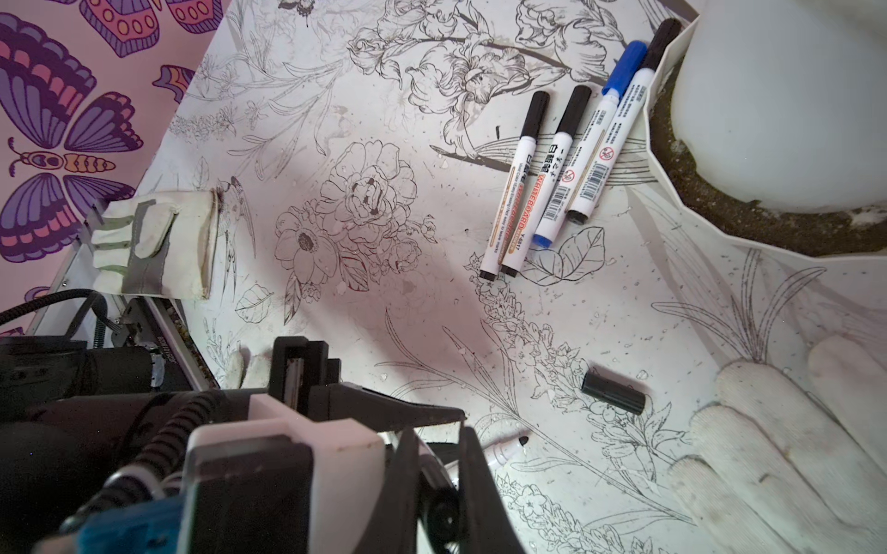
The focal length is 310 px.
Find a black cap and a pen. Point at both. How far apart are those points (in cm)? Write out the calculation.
Black cap: pixel (540, 97), depth ~ 23.3 cm
Pen: pixel (503, 224), depth ~ 23.0 cm
Difference across the image ~ 9.3 cm
Depth difference = 23.3 - 23.0 = 0.3 cm
Straight-line distance = sqrt(difference across the image**2 + depth difference**2) = sqrt(9.3**2 + 0.3**2) = 9.3 cm
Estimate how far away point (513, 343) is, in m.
0.232
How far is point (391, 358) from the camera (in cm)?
26.9
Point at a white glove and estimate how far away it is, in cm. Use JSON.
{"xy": [786, 487], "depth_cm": 16.1}
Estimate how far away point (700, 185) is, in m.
0.195
